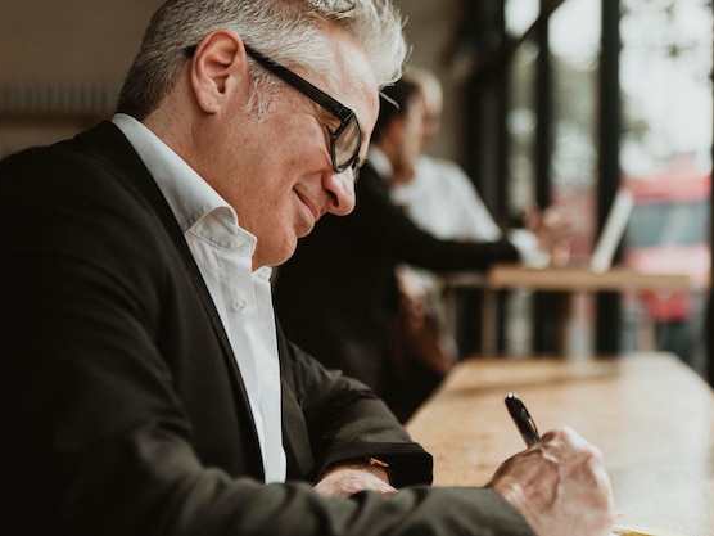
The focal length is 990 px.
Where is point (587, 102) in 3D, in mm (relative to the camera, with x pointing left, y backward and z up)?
(-1046, -4484, 752)

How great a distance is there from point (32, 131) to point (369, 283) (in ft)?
19.6

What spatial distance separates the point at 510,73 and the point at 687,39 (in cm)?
275

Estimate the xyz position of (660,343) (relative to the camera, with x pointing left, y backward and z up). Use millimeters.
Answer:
(-1290, -4191, -322)

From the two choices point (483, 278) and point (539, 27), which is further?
point (539, 27)

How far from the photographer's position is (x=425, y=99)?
3417mm

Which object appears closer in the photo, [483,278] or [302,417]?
[302,417]

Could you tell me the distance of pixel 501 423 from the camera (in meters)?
1.94

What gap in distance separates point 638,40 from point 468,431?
234cm

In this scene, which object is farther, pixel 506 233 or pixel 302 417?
pixel 506 233

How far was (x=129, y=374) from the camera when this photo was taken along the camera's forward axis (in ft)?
2.56

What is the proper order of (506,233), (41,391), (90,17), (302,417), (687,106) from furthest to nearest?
(90,17) → (506,233) → (687,106) → (302,417) → (41,391)

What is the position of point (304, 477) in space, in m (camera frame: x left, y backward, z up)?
(0.07, -1.31, -0.28)

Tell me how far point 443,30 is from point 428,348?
4.58m

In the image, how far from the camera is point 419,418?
2000 mm

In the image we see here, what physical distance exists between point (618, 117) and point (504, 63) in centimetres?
199

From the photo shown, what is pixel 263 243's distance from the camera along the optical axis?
1.21 metres

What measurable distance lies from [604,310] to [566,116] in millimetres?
1195

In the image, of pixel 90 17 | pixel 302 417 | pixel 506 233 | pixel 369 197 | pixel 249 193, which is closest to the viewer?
pixel 249 193

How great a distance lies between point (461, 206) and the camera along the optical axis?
4719 millimetres

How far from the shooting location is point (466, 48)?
6330 millimetres

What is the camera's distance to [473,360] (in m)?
3.16

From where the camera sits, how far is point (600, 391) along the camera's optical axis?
2.42 meters
